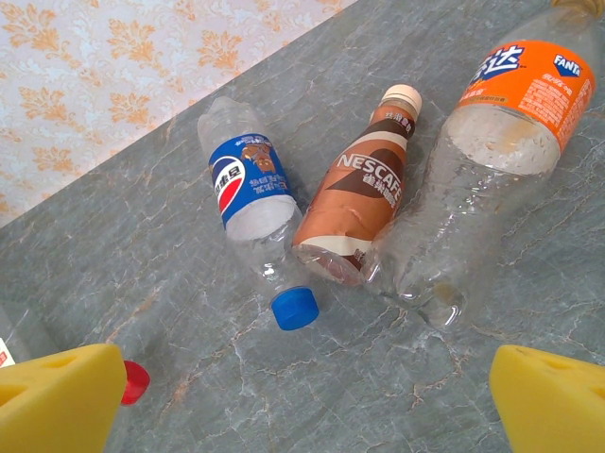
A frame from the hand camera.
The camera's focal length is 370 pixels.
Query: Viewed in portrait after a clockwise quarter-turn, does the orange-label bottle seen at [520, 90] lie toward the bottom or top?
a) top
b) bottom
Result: b)
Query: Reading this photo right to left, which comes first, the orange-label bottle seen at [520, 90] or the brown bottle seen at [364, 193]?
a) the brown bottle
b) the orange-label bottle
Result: b)
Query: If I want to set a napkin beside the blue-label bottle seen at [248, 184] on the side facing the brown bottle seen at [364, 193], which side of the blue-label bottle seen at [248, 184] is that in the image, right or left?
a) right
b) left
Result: a)
